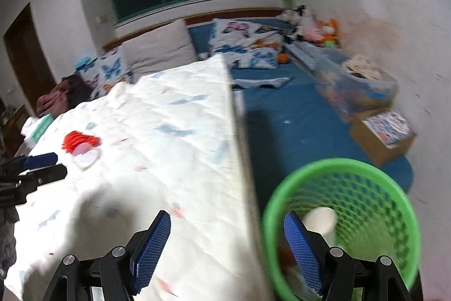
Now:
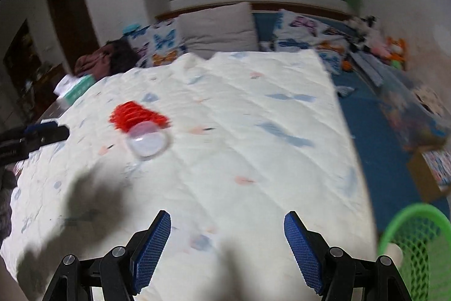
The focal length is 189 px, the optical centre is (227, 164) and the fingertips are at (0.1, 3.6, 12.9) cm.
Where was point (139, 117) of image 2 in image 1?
[79, 141]
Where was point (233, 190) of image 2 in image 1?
[132, 176]
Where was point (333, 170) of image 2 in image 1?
[206, 147]
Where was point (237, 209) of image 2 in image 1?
[134, 188]
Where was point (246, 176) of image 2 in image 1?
[142, 165]
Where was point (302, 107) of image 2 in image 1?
[195, 106]
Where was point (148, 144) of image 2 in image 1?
[86, 159]
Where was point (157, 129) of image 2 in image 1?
[92, 148]
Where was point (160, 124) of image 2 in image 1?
[94, 143]
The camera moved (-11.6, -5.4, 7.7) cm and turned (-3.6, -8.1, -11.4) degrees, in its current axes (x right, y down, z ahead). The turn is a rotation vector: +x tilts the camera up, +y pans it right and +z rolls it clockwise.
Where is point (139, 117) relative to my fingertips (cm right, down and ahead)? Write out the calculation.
In image 1: (79, 141)
Lens distortion: too large to triangulate
Depth by eye ≈ 26.9 cm
Right of the camera ≈ -14.0 cm
Down from the camera ≈ -7.5 cm
From the fingertips = (right, down, depth) − fingertips = (-14.0, -7.5, 26.9) − (0.1, 3.6, 12.9) = (-14.1, -11.1, 14.0) cm
Between the fingers? no
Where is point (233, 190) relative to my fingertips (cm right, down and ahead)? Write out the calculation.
In image 1: (132, 176)
Lens distortion: too large to triangulate
Depth by eye ≈ 21.1 cm
Right of the camera = (x − centre x) × depth / focal length = (233 − 227) × 21.1 / 189 = 0.7 cm
Down from the camera = (y − centre y) × depth / focal length = (190 − 164) × 21.1 / 189 = 2.9 cm
From the fingertips = (right, down, depth) − fingertips = (0.7, 2.9, 21.1) − (0.1, 3.6, 12.9) = (0.6, -0.7, 8.2) cm
Between the fingers? no
